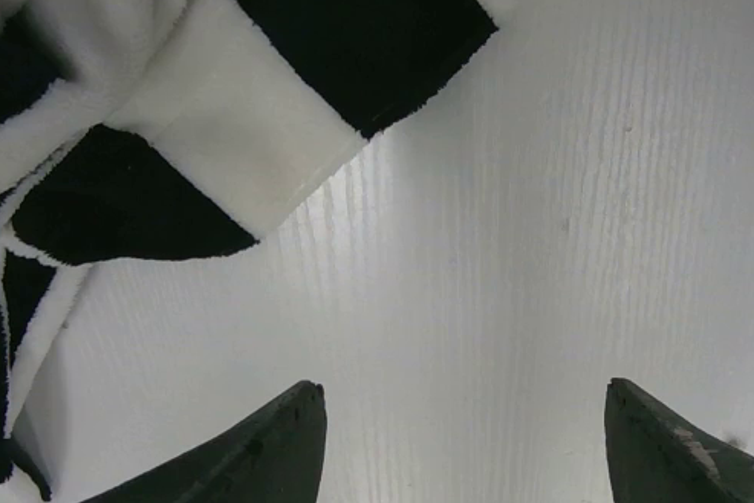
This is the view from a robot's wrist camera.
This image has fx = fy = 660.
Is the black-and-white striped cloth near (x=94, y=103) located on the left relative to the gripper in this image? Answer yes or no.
Yes
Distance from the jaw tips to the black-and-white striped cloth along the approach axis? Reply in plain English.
Estimated 6.7 centimeters.
